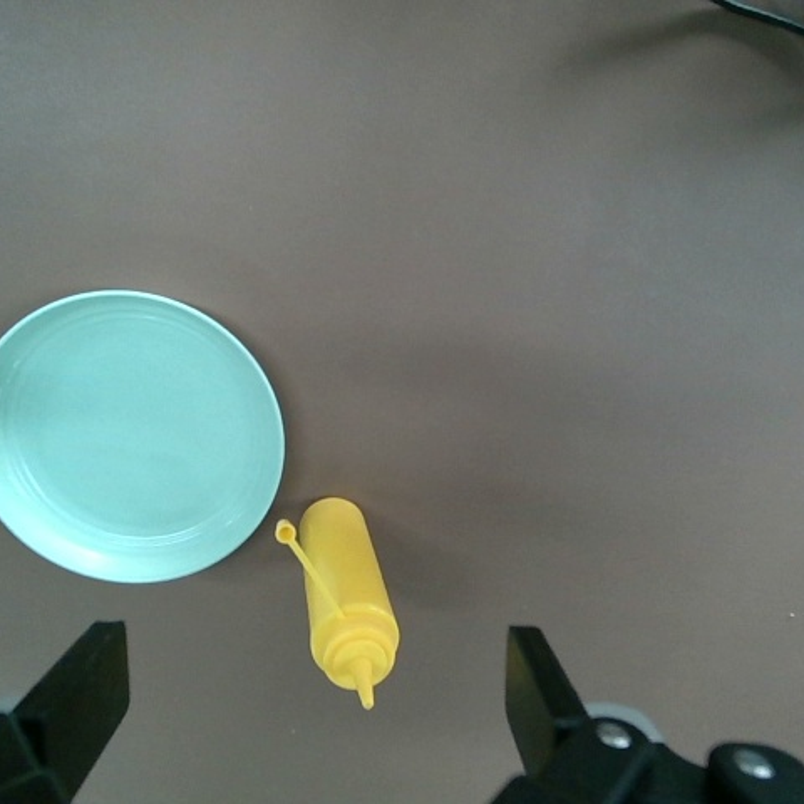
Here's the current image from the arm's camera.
In this picture, how far from the camera is the yellow squeeze bottle?
about 34.9 cm
L/R offset to the yellow squeeze bottle from the tips?
0.3 cm right
